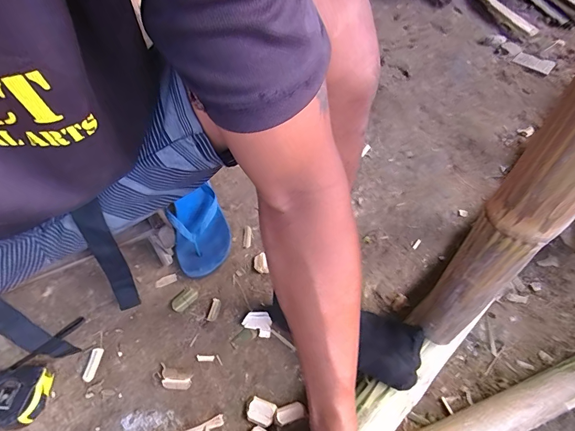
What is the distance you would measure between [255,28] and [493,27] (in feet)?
4.424

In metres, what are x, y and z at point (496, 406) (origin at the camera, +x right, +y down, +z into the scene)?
(0.279, 0.257, 0.501)

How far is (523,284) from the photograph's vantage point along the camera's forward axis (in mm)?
668

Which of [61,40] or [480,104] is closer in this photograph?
[61,40]

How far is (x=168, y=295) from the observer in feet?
2.003

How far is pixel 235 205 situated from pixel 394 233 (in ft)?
1.011

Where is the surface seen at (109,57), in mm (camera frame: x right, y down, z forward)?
(-105, -93, 204)

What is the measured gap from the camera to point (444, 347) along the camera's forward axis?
0.507m

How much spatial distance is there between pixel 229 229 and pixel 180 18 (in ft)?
1.703

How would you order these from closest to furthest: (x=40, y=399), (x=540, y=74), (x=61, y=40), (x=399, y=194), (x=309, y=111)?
(x=61, y=40) < (x=309, y=111) < (x=40, y=399) < (x=399, y=194) < (x=540, y=74)

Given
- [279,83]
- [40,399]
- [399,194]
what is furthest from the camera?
[399,194]

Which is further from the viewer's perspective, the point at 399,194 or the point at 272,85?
the point at 399,194

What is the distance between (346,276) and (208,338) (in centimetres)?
36.1

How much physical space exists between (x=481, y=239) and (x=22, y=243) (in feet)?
1.573

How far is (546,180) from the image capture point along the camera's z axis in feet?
0.899

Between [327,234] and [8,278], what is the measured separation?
1.208ft

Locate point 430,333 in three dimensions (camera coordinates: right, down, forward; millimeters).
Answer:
(190, 159, 493)

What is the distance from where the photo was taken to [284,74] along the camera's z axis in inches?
7.93

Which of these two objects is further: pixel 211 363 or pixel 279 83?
pixel 211 363

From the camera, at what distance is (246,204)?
0.704m

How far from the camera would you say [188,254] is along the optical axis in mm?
633

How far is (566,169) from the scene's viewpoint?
260 millimetres

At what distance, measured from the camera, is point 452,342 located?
0.512 metres
